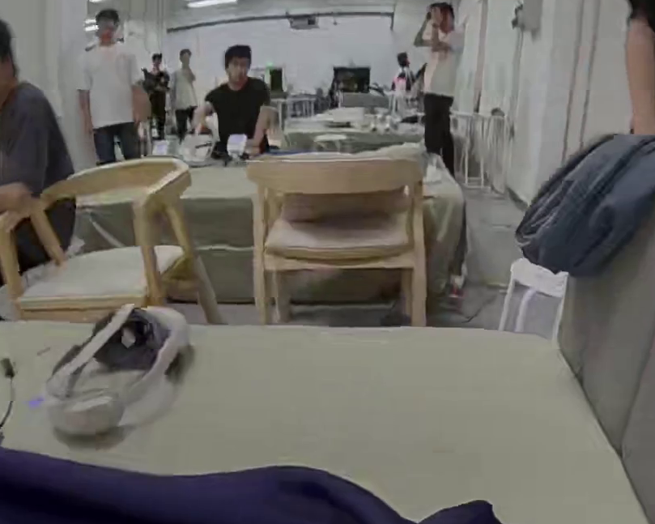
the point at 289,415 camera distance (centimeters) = 63.6
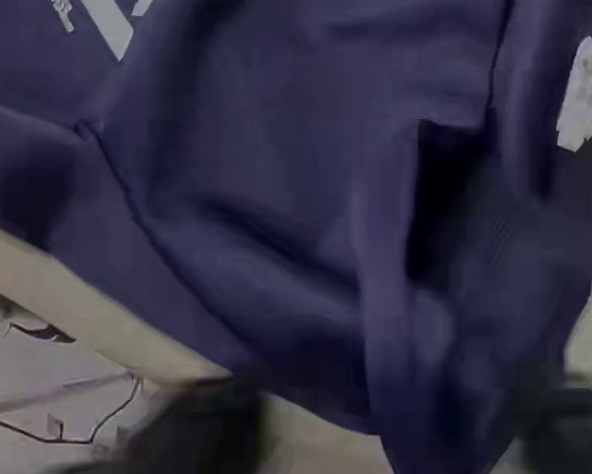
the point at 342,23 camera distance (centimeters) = 17.2
